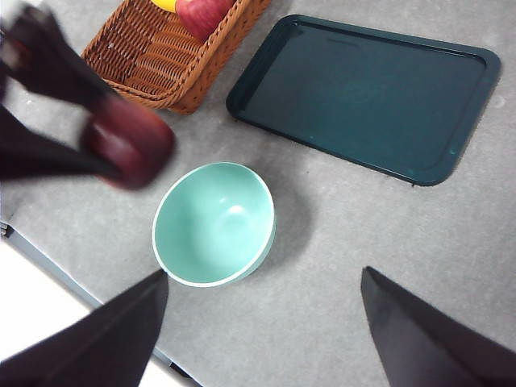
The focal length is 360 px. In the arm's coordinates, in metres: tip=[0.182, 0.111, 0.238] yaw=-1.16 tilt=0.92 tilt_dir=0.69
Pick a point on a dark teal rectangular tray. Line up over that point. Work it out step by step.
Dark teal rectangular tray: pixel (367, 97)
Where the gripper would land: (352, 347)
Gap right in the picture ≈ 0.046 m
Gap up in the picture ≈ 0.247 m
Picture right, in the arm's axes = (cos(yaw), sin(yaw)) = (cos(-1.16), sin(-1.16)) = (0.399, -0.917)
Picture up, in the arm's axes = (-sin(yaw), cos(yaw)) = (0.917, 0.399)
Move = gap right · picture right + gap up · picture up = 0.046 · (0.399, -0.917) + 0.247 · (0.917, 0.399) = (0.245, 0.056) m
Goal = tip + move = (0.182, 0.111) + (0.245, 0.056) = (0.427, 0.167) m
Distance to move = √(0.245² + 0.056²) = 0.251 m
Lined up before moving (within 0.02 m)? 0.251 ≥ 0.02, so no
